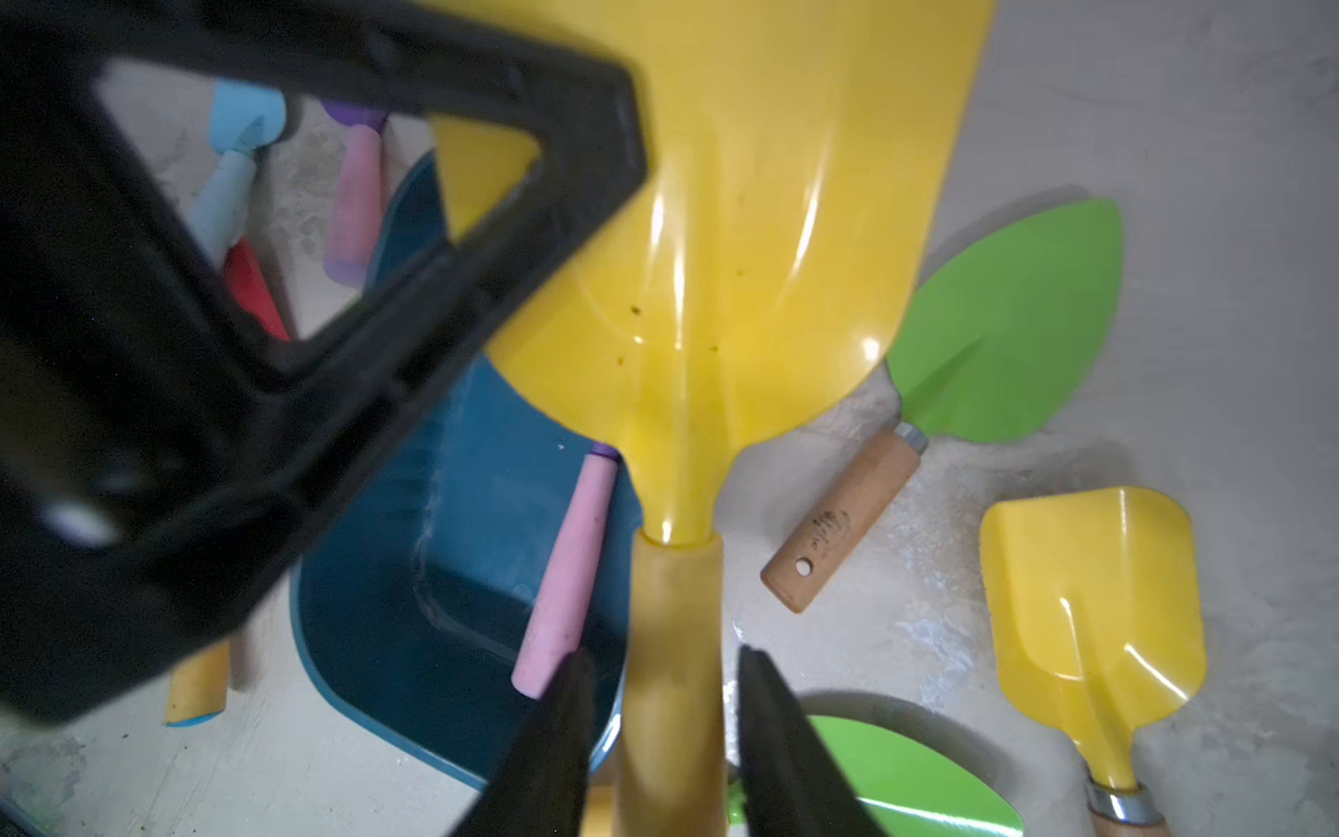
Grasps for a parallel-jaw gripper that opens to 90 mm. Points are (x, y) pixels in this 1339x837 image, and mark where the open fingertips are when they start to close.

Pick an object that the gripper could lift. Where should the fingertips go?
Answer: [[806, 471], [885, 544]]

